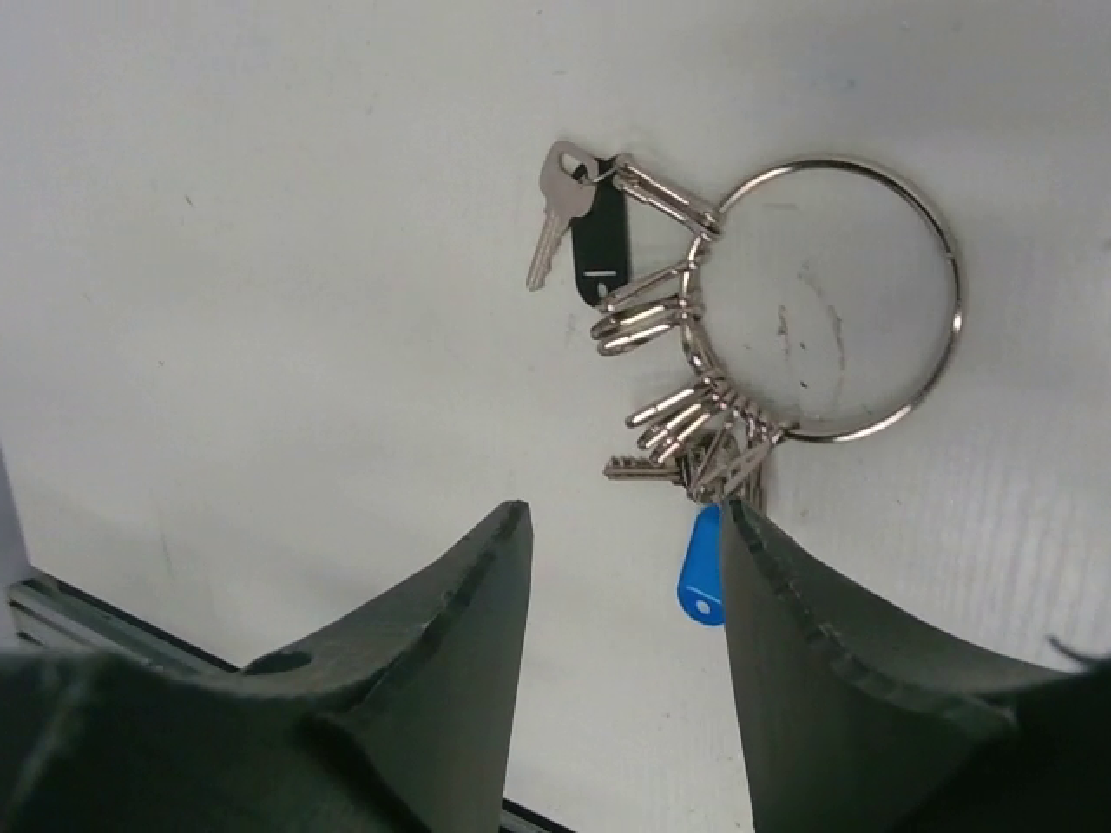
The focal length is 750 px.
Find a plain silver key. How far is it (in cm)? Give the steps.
Pixel: (570, 186)
Edge pixels: (534, 291), (578, 148)
Span in pixels = sqrt((578 - 534)**2 + (291 - 148)**2) = 150 px
Physical span ~ 5.1 cm
Distance = focal length * physical span / span in pixels = 750 * 5.1 / 150 = 25.5 cm
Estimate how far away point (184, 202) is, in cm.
36.2
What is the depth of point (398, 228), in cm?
29.7
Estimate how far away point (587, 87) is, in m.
0.241
